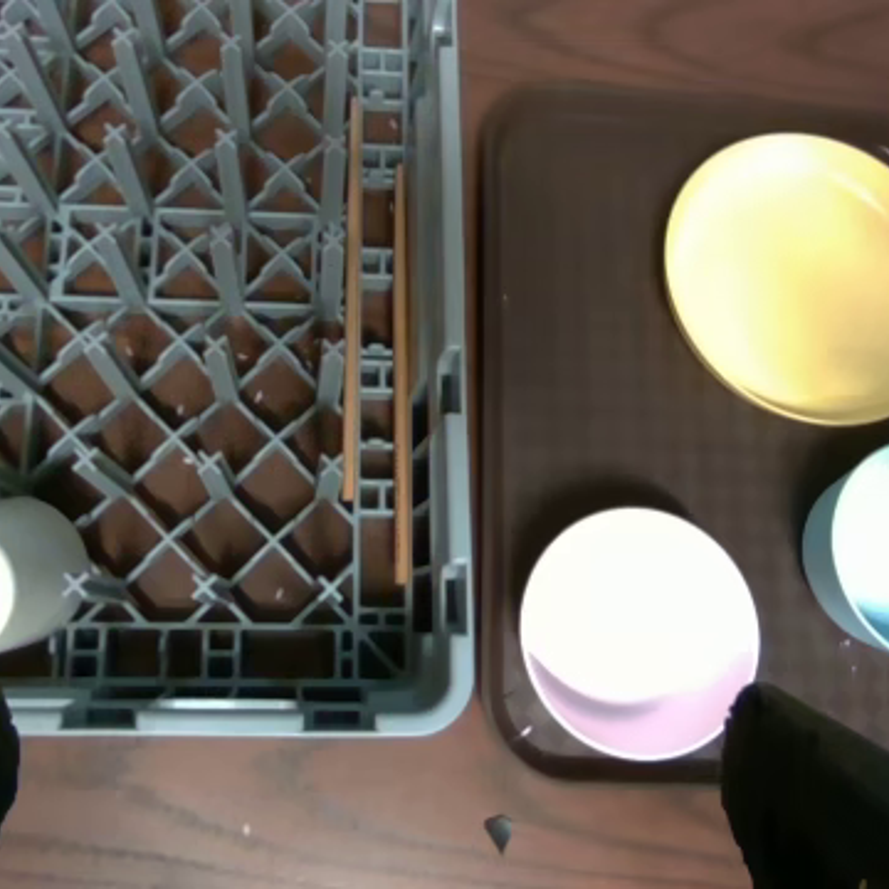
Q: Give me the range from the camera to the dark brown serving tray at (613,428). [meters] Use a full sentence.
A: The distance between the lens and the dark brown serving tray at (613,428) is 0.457m.
Q: Estimate how far the dark brown serving tray at (613,428) sits to the left or right of the gripper tips. [meters] Use a full sentence.
A: The lateral offset of the dark brown serving tray at (613,428) from the gripper fingertips is 0.145m to the right.
